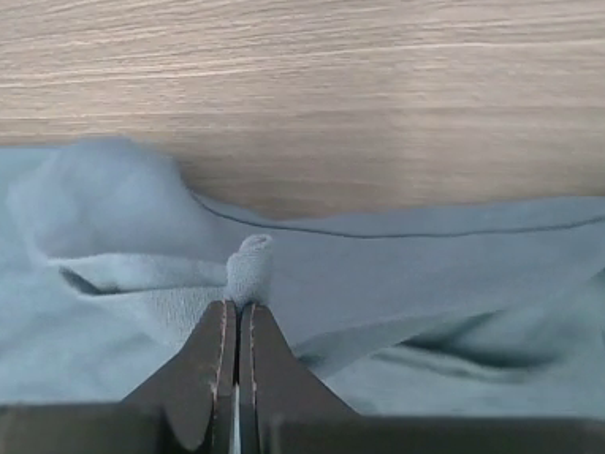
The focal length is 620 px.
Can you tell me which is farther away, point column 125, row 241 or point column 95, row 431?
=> Point column 125, row 241
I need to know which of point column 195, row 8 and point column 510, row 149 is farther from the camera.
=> Point column 195, row 8
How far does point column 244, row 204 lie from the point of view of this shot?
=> Roughly 35.4 centimeters
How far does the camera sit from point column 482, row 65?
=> Roughly 31.8 centimeters
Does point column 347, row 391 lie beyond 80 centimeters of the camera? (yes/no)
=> No
